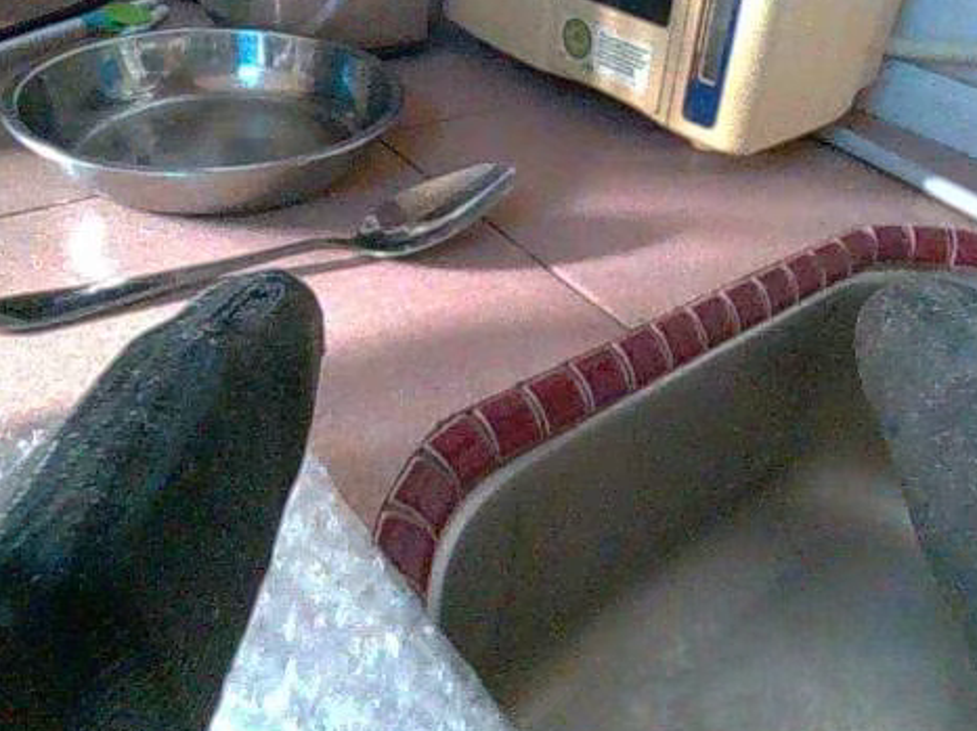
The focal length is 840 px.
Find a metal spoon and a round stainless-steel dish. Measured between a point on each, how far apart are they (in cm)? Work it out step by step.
Metal spoon: pixel (441, 206), depth ≈ 32.4 cm
Round stainless-steel dish: pixel (193, 120), depth ≈ 39.4 cm
Gap across the image ≈ 13.3 cm
Depth gap = 39.4 − 32.4 = 7.0 cm
Distance = √(gap across the image² + depth gap²) = √(13.3² + 7.0²) = 15.0 cm
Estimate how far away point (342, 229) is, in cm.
33.3
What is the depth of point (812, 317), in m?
0.35
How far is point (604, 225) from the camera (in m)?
0.35
